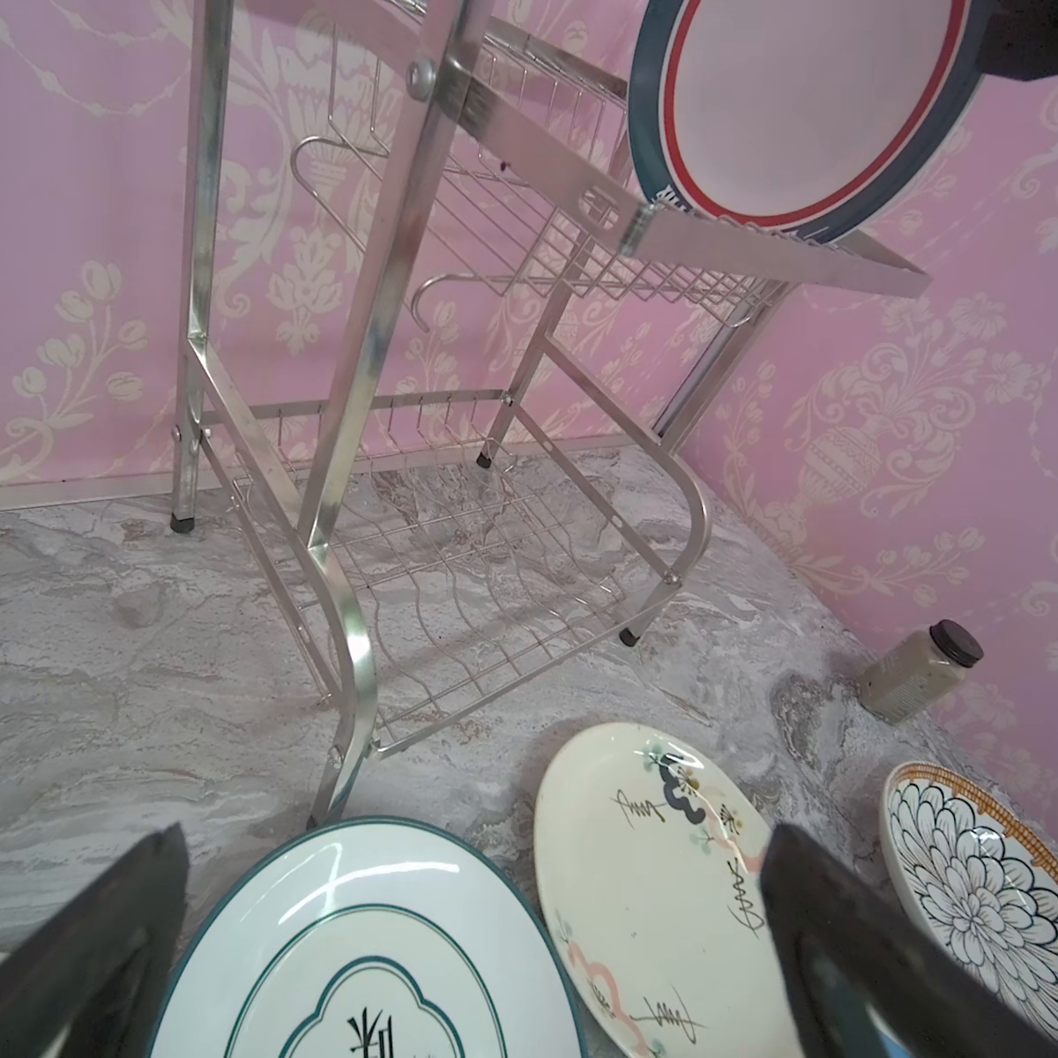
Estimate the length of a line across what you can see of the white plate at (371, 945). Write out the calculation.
Actual size: about 17.6 cm
Edges: (197, 937), (547, 937)
Size in the image = 547 - 197 = 350 px
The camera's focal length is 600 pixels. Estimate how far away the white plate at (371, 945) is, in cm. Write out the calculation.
Depth = focal length * actual size / size in the image = 600 * 17.6 / 350 = 30.2 cm
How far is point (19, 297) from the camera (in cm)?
35.3
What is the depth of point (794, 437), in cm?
78.0
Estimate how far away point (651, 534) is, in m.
0.68
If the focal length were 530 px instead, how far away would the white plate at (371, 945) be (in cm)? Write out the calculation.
Depth = focal length * actual size / size in the image = 530 * 17.6 / 350 = 26.7 cm
